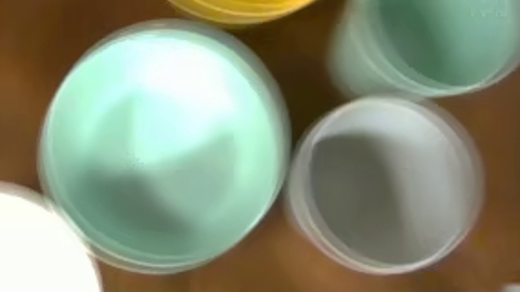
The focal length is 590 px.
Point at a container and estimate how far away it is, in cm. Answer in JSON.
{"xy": [387, 172], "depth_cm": 30.1}
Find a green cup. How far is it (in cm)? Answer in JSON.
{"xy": [165, 132], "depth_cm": 34.2}
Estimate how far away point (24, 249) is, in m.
0.325
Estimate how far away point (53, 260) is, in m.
0.316
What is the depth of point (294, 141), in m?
0.344
